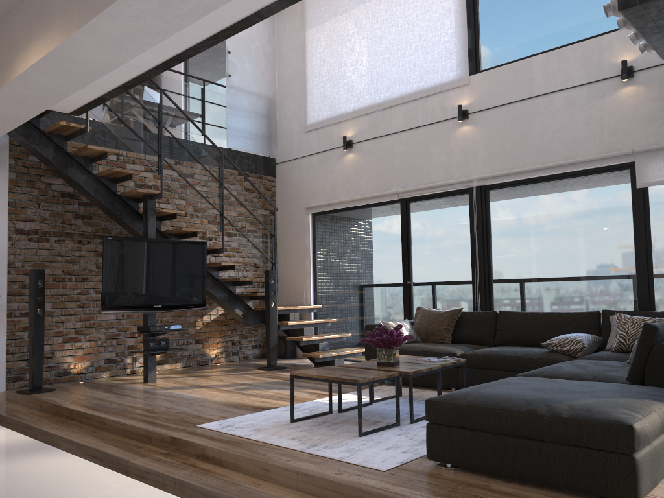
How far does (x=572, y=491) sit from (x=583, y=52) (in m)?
4.55

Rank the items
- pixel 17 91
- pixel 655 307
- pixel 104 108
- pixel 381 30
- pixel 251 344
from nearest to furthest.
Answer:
pixel 17 91 → pixel 655 307 → pixel 104 108 → pixel 381 30 → pixel 251 344

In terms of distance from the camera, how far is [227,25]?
3.78m

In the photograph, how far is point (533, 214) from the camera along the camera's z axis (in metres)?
5.99

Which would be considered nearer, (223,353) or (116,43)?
(116,43)

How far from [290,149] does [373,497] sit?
648cm

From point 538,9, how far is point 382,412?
14.8ft

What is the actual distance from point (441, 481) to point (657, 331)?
1.50m

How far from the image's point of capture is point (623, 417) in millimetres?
2368

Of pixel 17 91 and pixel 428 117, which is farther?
pixel 428 117

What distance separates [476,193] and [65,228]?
14.9 ft

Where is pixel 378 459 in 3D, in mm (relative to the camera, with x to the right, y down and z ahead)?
(247, 1073, 3062)

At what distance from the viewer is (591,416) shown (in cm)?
243

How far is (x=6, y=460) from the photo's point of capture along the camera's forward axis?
667mm

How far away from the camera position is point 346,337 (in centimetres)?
767

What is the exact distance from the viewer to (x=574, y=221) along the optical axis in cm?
571

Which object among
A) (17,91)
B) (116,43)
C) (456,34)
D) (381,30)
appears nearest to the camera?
(116,43)

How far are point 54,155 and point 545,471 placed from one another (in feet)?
17.6

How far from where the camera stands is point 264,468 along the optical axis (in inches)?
122

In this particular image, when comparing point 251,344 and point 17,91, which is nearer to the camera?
point 17,91

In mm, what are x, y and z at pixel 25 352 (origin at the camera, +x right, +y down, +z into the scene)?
(-3161, 976, 5933)

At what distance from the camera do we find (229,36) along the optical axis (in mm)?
3924

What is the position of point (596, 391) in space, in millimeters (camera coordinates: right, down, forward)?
(1316, 663, 2857)
